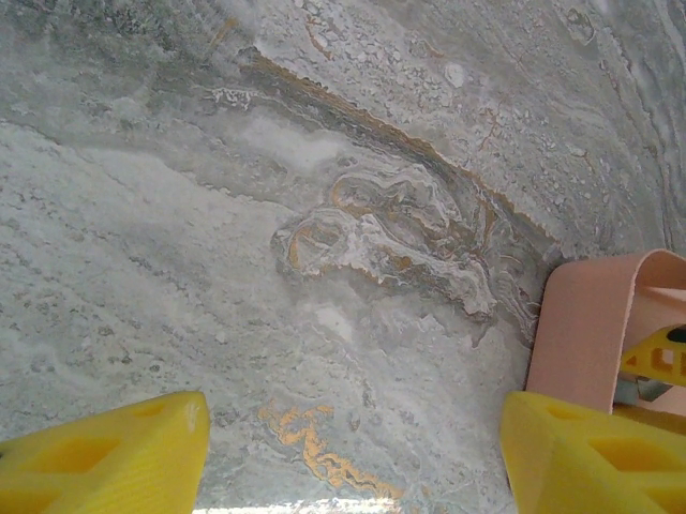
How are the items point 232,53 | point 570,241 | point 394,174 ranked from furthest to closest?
point 570,241, point 394,174, point 232,53

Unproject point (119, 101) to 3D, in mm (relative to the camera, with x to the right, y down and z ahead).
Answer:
(-67, -46, 122)

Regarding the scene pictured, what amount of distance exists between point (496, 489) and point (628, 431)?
0.14 metres

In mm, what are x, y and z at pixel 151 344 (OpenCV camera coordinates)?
(-59, 26, 126)

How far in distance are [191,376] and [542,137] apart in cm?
18.7

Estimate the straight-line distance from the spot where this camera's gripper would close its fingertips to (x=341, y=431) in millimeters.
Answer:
67

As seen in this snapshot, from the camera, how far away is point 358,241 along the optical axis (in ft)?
0.52

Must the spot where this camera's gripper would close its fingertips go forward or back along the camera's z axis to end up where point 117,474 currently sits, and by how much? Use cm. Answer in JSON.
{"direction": "back", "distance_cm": 3.3}

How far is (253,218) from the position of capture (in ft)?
0.46

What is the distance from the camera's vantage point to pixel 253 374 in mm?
139

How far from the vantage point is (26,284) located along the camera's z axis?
11.2cm

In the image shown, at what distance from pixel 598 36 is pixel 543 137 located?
74mm

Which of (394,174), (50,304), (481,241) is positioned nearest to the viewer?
(50,304)

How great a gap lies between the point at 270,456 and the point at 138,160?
0.343 ft

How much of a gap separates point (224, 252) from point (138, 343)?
3.7 centimetres

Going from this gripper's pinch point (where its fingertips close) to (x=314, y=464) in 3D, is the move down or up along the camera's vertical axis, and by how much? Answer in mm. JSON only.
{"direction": "down", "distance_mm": 39}

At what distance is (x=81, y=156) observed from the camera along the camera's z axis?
118 mm

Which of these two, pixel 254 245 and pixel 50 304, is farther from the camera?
pixel 254 245

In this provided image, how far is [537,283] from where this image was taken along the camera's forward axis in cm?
20.1

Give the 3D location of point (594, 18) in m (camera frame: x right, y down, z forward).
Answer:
(0.131, -0.127, 0.221)

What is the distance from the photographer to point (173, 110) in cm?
12.8

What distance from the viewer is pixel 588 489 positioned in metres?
0.06

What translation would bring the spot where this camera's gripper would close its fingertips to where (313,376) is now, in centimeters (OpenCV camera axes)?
(-1.4, 0.7, 5.6)

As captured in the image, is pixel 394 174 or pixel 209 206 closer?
pixel 209 206

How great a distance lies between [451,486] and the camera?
0.18 m

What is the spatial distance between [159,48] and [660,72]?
0.28 m

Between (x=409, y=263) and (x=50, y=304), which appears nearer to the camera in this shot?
(x=50, y=304)
